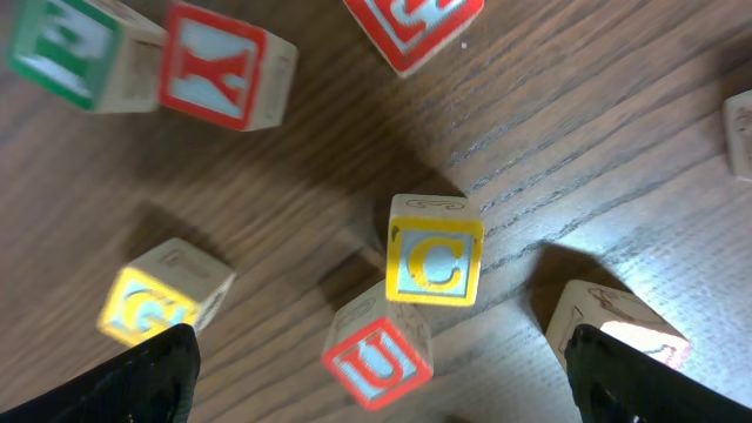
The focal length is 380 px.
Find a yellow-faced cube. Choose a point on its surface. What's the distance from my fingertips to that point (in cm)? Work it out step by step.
Where the fingertips would meet: at (375, 347), depth ≈ 9.5 cm
Yellow-faced cube: at (435, 244), depth ≈ 12.1 cm
Ahead = object depth − fingertip depth = 12.1 − 9.5 = 2.6 cm
Right of the fingertips ≈ 1.9 cm
Down from the fingertips ≈ -2.3 cm
Total distance = √(ahead² + right² + down²) = √(2.6² + 1.9² + (-2.3)²) = 4.0 cm
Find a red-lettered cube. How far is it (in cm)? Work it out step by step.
Location: (228, 66)
Opposite edges: (166, 53), (288, 90)
Apparent size = √((288 − 166)² + (90 − 53)²) = 127 px
Real size ≈ 3.8 cm
Distance = focal length × real size ÷ apparent size = 380 × 3.8 ÷ 127 = 11.4 cm
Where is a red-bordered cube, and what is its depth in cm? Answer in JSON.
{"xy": [411, 27], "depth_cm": 10.5}
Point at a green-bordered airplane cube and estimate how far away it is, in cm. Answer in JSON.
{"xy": [85, 45], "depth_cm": 11.2}
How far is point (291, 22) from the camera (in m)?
0.14
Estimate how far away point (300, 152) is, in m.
0.15
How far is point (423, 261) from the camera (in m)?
0.12
